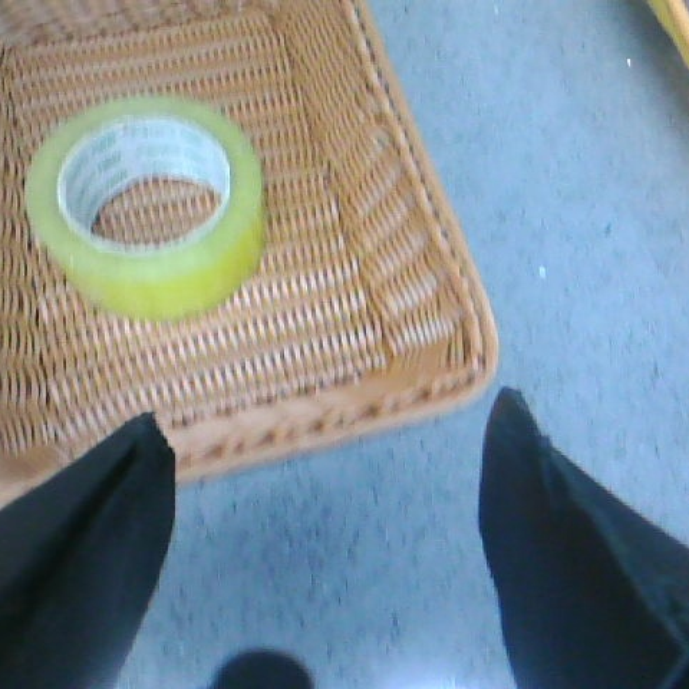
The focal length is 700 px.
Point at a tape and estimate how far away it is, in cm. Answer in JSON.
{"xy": [118, 144], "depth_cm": 36.8}
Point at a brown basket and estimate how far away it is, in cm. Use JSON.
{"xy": [361, 330], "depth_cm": 37.1}
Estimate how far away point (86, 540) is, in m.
0.08
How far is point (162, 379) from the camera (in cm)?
35.2
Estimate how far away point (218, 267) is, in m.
0.34
